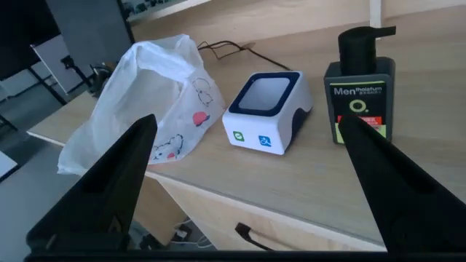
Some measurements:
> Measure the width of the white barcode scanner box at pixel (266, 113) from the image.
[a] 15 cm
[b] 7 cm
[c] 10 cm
[c]
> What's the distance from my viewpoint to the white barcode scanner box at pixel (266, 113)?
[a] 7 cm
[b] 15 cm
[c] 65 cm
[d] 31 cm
[d]
